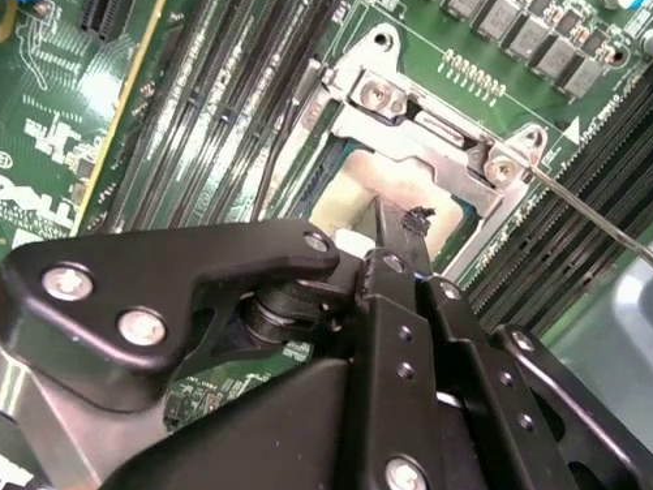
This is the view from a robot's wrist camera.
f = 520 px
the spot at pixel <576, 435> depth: 9.7 cm.
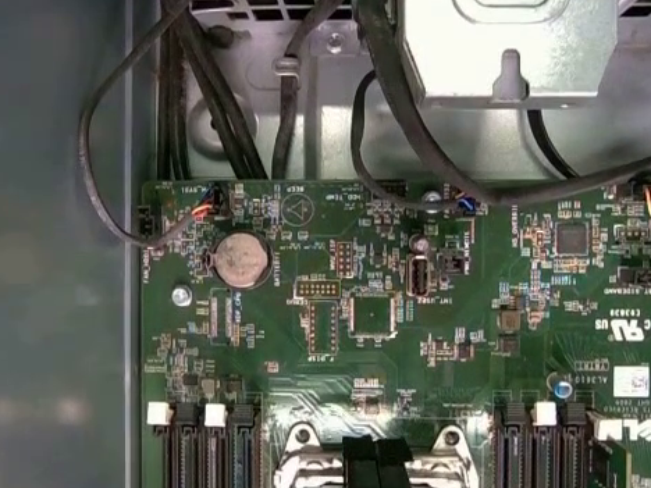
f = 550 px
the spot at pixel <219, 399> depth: 20.8 cm.
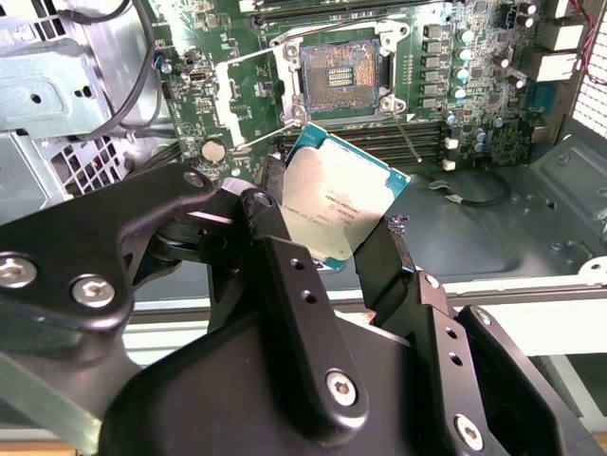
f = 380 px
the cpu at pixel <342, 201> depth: 14.4 cm.
